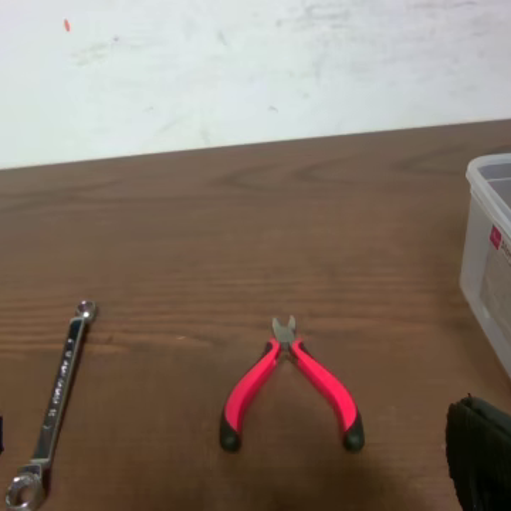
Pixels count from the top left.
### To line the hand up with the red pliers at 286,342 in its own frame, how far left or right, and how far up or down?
Shift 4.1 cm to the right and 11.6 cm down.

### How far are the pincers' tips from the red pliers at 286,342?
I'd put it at 22.0 cm.

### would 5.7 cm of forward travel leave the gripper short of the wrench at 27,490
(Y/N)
Y.

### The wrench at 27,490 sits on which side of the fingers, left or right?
Should be left.

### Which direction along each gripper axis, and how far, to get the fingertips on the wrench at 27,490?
Using the gripper's own axes, the move from the fingertips to the wrench at 27,490 is 10.8 cm to the left, 15.3 cm down and 9.7 cm forward.

